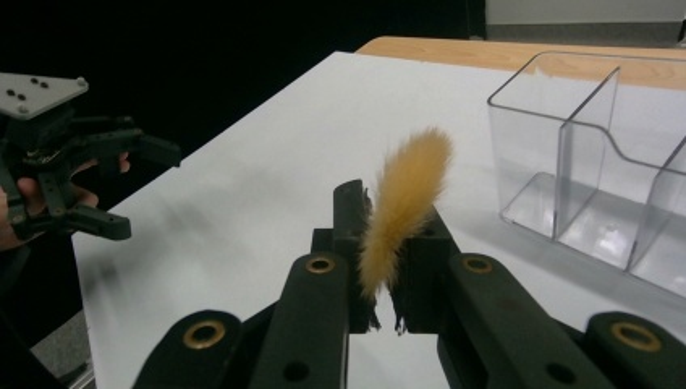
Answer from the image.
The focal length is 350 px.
<question>Distance from the point at (x=442, y=64) to the brush seen at (x=405, y=205)?</question>
<answer>approximately 43.4 centimetres</answer>
<question>Measure how far the point at (x=364, y=373) and the point at (x=620, y=273) are from each other.</question>
<answer>approximately 16.6 centimetres</answer>
<question>Distance of the brush seen at (x=405, y=205) from the lens?</question>
<answer>approximately 8.0 centimetres</answer>
<question>Looking at this photo, what's the depth of the point at (x=203, y=203)?</question>
<answer>approximately 42.4 centimetres</answer>
<question>camera to the point at (x=457, y=219) distance pls</question>
<answer>approximately 27.8 centimetres</answer>
